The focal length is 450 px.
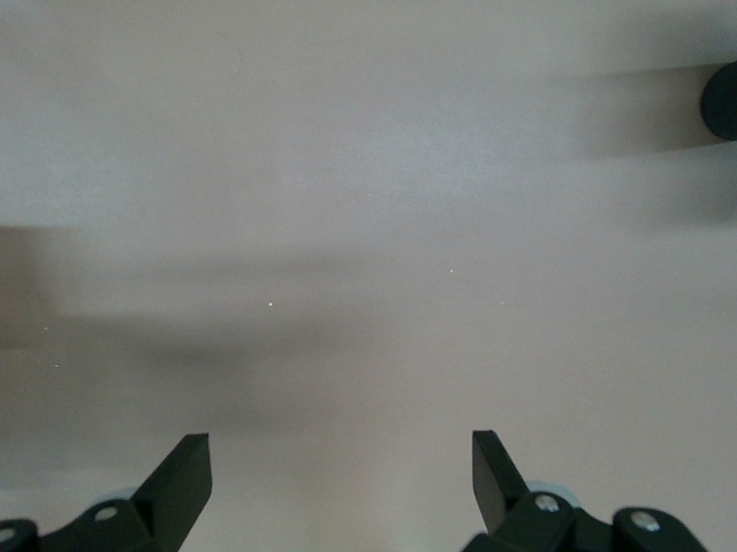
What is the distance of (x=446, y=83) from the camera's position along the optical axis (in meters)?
0.555

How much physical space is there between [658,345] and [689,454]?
6.94 inches

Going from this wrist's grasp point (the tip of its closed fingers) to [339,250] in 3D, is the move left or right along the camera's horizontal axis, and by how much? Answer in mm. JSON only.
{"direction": "left", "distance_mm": 32}

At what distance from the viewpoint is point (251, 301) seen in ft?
1.975

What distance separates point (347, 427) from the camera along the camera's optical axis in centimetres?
63.2

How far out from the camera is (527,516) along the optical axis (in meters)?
0.104

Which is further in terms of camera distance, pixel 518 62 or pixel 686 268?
pixel 686 268

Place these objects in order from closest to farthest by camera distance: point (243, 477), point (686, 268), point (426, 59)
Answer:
1. point (426, 59)
2. point (686, 268)
3. point (243, 477)

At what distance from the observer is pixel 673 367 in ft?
2.020

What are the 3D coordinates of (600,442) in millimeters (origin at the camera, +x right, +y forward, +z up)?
(329, 635, -237)

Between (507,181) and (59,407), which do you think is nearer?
(507,181)

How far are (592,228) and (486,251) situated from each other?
14.2cm

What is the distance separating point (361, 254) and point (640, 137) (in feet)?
1.275

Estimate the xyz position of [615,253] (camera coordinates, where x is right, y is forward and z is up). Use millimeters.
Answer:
(325, 589, 32)

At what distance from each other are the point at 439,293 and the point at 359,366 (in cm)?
14.8

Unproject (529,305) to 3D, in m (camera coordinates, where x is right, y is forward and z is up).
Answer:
(0.213, 0.602, -0.037)

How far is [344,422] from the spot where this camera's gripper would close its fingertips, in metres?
0.490

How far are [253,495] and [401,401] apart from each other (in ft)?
0.855

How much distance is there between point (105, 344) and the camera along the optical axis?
24.10 inches

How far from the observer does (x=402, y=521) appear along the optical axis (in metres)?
0.658

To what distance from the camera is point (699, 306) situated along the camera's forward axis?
23.64 inches

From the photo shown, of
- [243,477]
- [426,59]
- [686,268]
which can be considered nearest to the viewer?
[426,59]

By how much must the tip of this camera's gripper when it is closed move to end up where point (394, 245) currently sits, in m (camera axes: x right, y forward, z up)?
(0.041, 0.425, 0.102)

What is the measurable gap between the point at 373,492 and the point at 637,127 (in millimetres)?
615

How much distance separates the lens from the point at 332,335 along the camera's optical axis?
1.999 ft

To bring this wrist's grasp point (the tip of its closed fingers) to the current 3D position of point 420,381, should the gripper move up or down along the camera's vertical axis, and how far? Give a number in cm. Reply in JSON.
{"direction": "down", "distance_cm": 8.4}

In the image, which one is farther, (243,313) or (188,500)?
(243,313)
